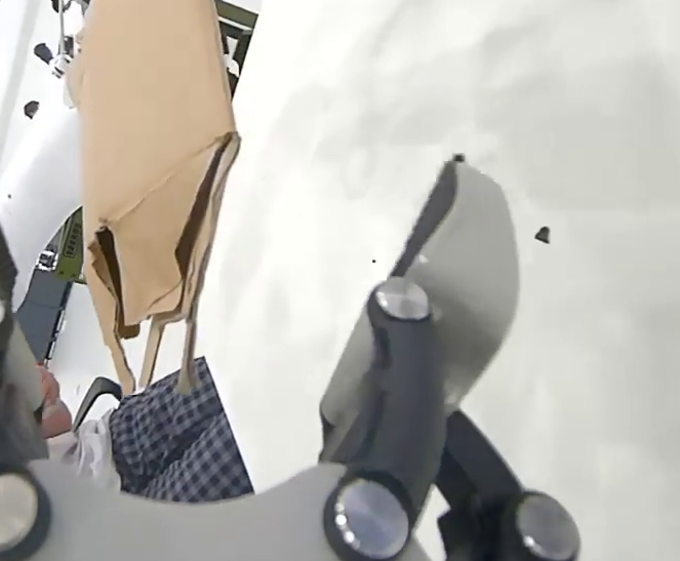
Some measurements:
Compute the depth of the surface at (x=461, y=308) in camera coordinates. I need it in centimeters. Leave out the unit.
9.1
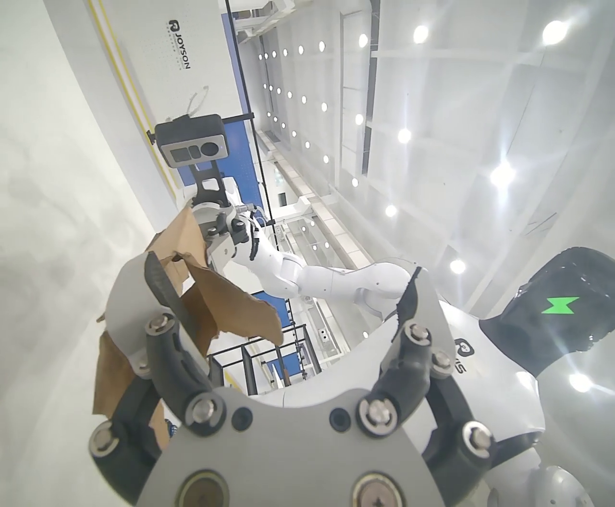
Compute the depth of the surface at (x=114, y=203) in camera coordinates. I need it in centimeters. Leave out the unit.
41.6
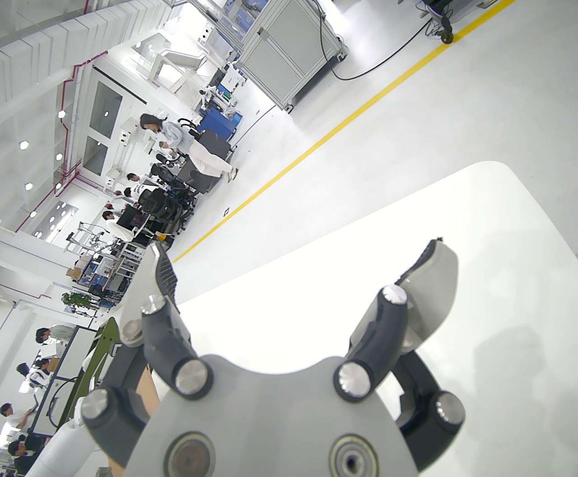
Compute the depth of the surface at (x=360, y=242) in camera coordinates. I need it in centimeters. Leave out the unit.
33.4
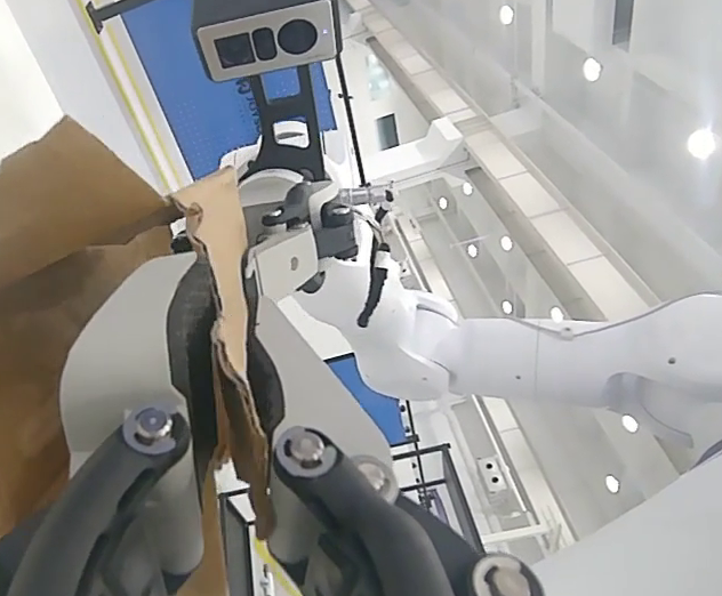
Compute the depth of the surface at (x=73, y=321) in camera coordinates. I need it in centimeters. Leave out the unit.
14.1
